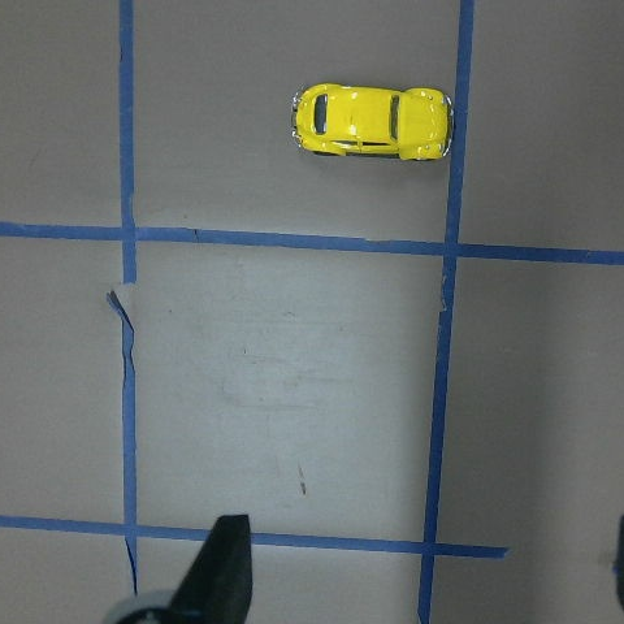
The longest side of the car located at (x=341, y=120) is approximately 11.3 centimeters.
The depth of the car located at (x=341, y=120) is 40.7 centimeters.
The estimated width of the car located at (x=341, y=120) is 4.4 centimeters.
